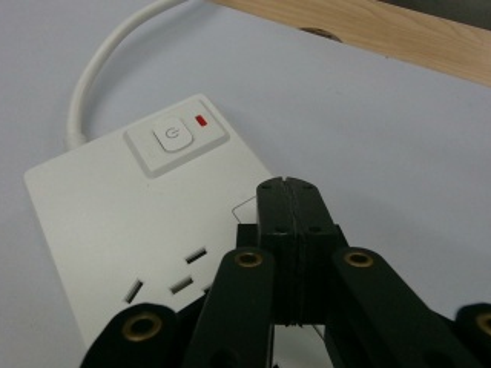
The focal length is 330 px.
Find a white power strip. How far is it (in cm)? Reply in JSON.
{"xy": [123, 223], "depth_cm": 12.2}
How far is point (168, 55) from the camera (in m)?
0.21
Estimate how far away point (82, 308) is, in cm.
10.7
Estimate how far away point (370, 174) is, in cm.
16.4
